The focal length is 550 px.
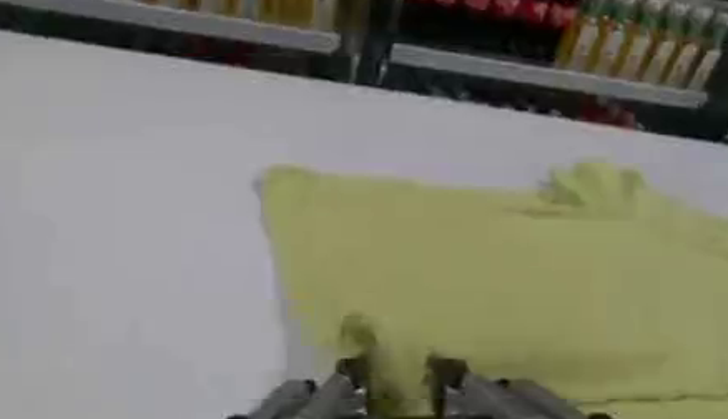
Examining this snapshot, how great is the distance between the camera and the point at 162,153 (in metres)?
0.442

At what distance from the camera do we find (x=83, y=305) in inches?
11.29

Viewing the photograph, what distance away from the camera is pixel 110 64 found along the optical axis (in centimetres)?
57.6

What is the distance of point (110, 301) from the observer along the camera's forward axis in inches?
11.54

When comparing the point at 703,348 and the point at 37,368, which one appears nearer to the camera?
the point at 37,368

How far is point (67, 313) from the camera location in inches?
10.97

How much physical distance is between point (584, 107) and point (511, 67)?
39.8cm

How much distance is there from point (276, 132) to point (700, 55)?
4.314 feet

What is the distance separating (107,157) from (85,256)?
4.88 inches

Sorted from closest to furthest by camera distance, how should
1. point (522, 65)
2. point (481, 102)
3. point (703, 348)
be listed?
point (703, 348)
point (522, 65)
point (481, 102)

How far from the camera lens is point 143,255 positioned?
1.088 feet

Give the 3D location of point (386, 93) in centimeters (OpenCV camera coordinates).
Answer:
(2.7, -14.1, 67.8)

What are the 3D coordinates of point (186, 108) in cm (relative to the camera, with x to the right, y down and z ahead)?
(-16.8, -9.5, 52.6)

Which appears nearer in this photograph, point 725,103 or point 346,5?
point 346,5

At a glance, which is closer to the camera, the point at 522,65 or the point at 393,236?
the point at 393,236

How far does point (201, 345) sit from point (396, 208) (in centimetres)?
21.0

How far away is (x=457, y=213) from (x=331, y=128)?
16.9 centimetres

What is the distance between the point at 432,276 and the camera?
14.80 inches

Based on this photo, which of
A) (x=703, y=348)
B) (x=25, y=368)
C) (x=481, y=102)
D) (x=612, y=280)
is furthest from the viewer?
(x=481, y=102)

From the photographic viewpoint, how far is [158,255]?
0.334 m

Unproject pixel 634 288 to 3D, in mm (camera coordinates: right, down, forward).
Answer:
(205, 60, 410)

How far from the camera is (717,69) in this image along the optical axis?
1418 millimetres

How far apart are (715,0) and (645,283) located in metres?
1.386
